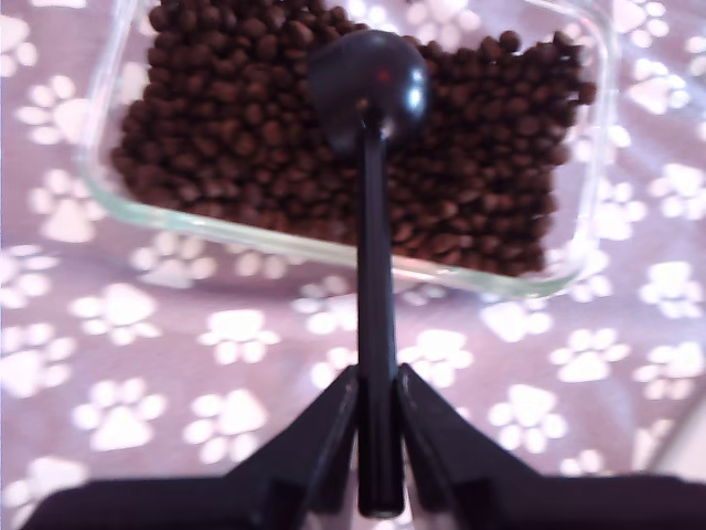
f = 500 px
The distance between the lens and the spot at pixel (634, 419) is 240mm.
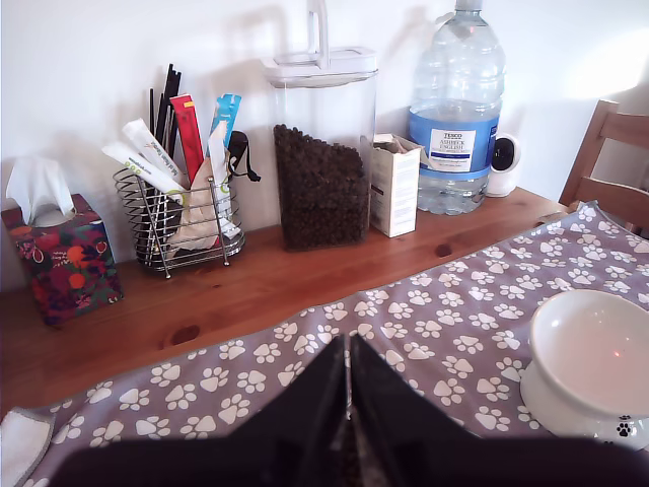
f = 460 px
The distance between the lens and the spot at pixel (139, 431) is 440mm.
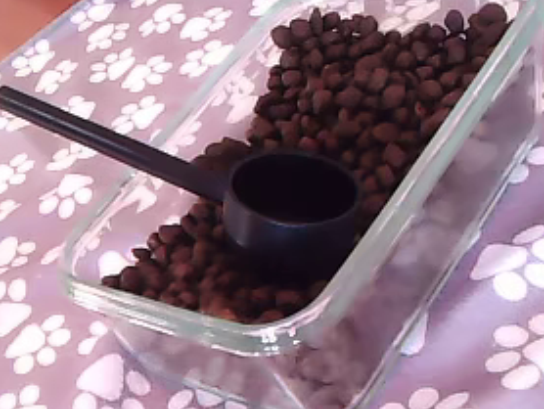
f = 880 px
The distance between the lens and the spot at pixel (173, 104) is 502mm.
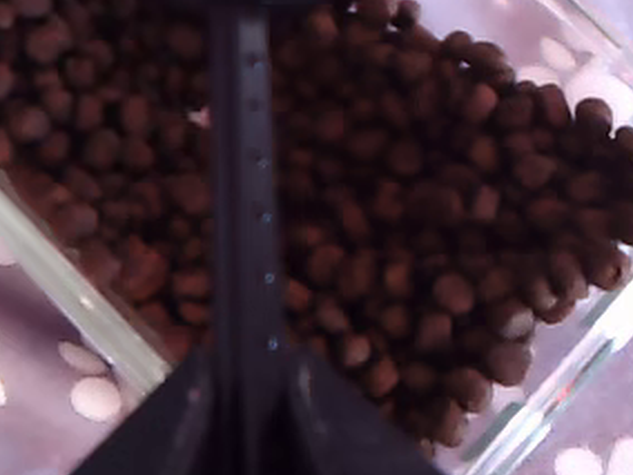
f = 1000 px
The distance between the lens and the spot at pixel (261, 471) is 111mm.
